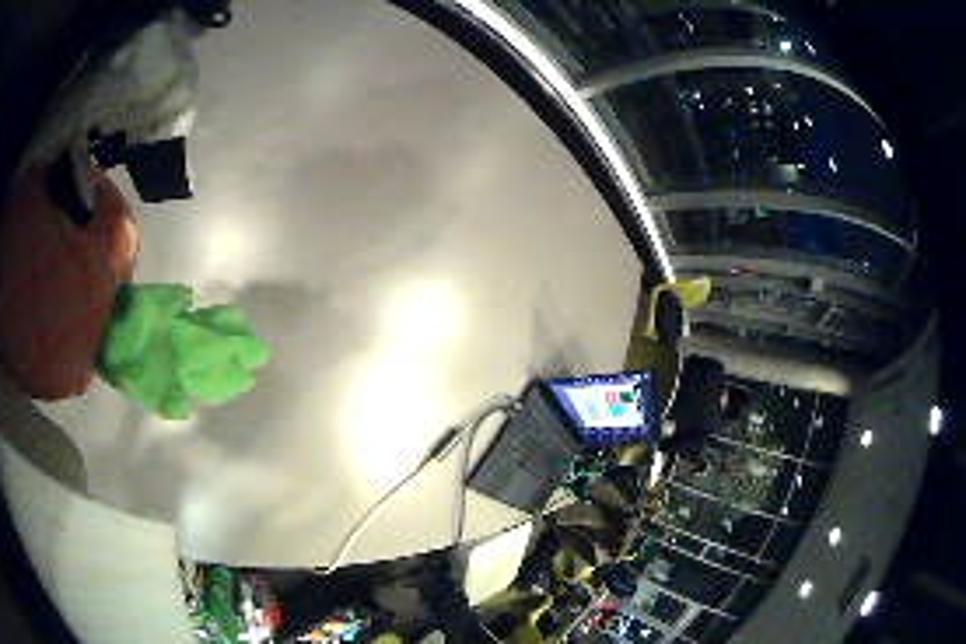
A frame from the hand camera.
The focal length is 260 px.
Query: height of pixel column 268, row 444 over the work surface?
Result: 0 centimeters
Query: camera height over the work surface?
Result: 33 centimeters
